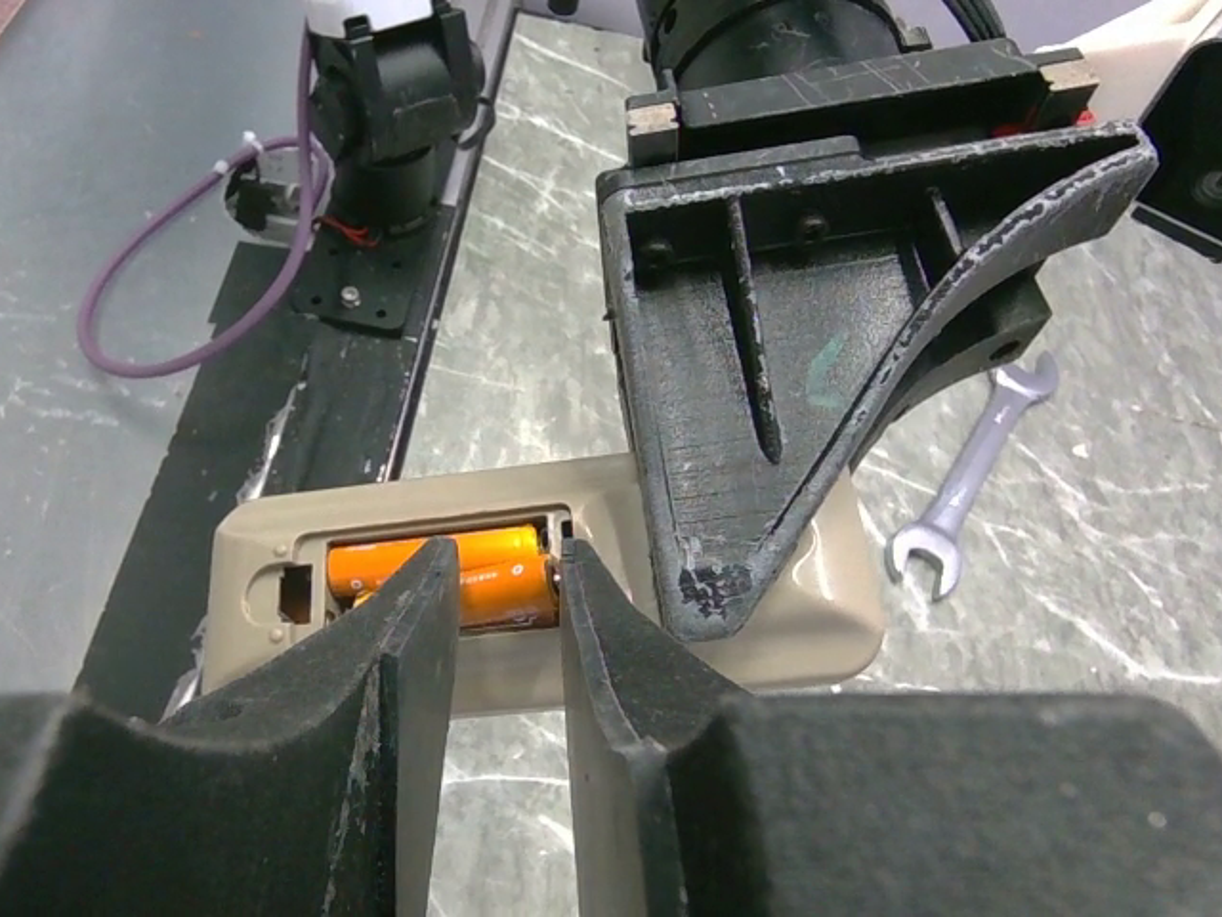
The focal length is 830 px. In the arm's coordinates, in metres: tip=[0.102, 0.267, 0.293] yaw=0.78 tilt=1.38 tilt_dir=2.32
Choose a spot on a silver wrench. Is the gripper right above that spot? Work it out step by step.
Silver wrench: pixel (928, 539)
Where the gripper would land: (502, 564)
Error right in the image ~ 0.283 m
Error up in the image ~ 0.139 m
Image right, in the arm's axes = (cos(yaw), sin(yaw)) = (cos(0.78), sin(0.78)) = (0.711, 0.703)
Image up, in the arm's axes = (-sin(yaw), cos(yaw)) = (-0.703, 0.711)
Move = error right * image right + error up * image up = 0.283 * (0.711, 0.703) + 0.139 * (-0.703, 0.711) = (0.103, 0.298) m
Target = tip + move = (0.102, 0.267) + (0.103, 0.298) = (0.205, 0.565) m
Length of the move = sqrt(0.103**2 + 0.298**2) = 0.315 m
Lined up (within 0.02 m)? 0.315 >= 0.02, so no
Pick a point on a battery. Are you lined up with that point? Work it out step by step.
Battery: pixel (361, 564)
Where the gripper would land: (502, 564)
Error right in the image ~ -0.025 m
Error up in the image ~ 0.001 m
Image right, in the arm's axes = (cos(yaw), sin(yaw)) = (cos(0.78), sin(0.78)) = (0.711, 0.703)
Image up, in the arm's axes = (-sin(yaw), cos(yaw)) = (-0.703, 0.711)
Move = error right * image right + error up * image up = -0.025 * (0.711, 0.703) + 0.001 * (-0.703, 0.711) = (-0.018, -0.017) m
Target = tip + move = (0.102, 0.267) + (-0.018, -0.017) = (0.084, 0.250) m
Length of the move = sqrt((-0.018)**2 + (-0.017)**2) = 0.025 m
Lined up (within 0.02 m)? 0.025 >= 0.02, so no
